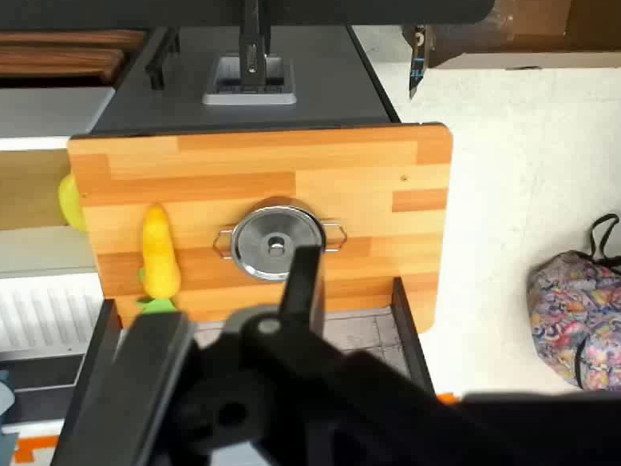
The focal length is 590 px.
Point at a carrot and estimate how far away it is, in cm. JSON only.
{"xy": [159, 255], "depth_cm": 61.3}
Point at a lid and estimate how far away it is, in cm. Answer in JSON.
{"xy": [269, 248], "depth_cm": 63.2}
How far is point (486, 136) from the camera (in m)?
1.252
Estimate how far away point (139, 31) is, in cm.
95.1
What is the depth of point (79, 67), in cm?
77.4
